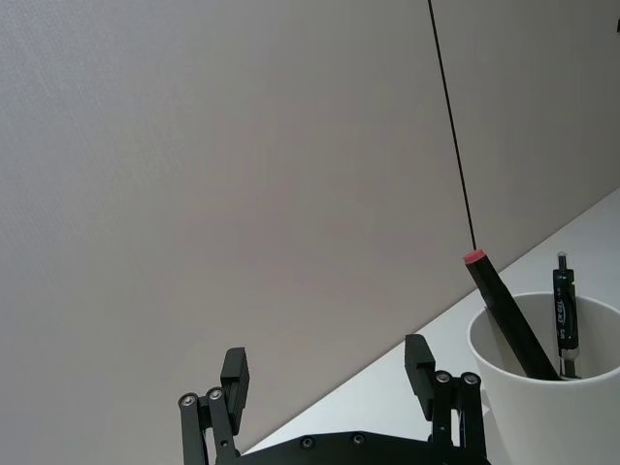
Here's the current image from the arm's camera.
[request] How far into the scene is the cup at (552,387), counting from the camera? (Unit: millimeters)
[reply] Around 198 millimeters.
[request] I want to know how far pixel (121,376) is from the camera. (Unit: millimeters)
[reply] I'd say 302 millimeters.
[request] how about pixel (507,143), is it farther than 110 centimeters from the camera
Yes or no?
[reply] no
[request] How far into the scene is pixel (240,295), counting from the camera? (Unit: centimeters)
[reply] That's 34.3 centimeters.
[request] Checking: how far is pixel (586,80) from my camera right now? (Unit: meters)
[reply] It's about 0.573 meters away.
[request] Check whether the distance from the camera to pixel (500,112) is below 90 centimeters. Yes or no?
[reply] yes
